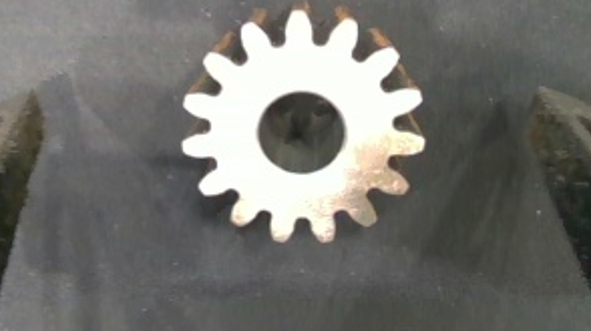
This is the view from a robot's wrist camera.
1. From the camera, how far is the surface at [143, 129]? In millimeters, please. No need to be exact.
140
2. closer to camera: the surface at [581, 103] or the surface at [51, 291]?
surface at [581, 103]
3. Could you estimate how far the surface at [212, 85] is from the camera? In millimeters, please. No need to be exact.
120
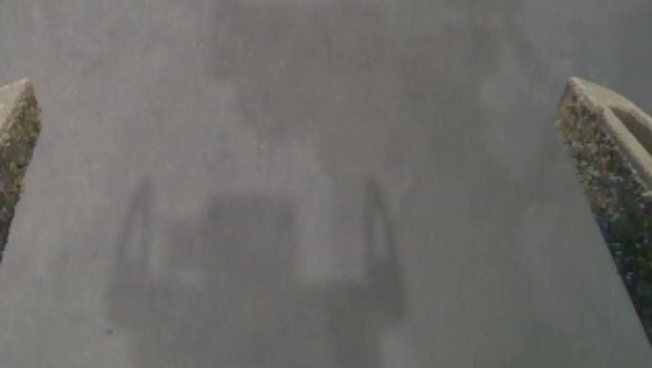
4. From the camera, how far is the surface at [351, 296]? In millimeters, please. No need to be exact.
314
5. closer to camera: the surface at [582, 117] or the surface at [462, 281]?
surface at [582, 117]
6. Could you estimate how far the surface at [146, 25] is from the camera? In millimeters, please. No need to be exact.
303
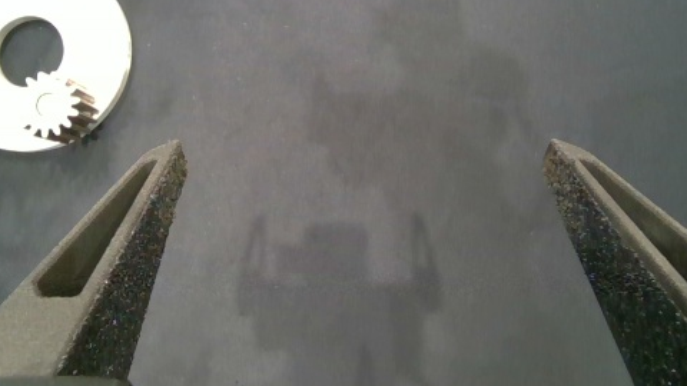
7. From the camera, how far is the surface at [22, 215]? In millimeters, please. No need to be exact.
307
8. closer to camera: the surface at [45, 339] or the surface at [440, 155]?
surface at [45, 339]
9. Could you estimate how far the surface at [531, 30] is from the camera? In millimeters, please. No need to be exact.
327
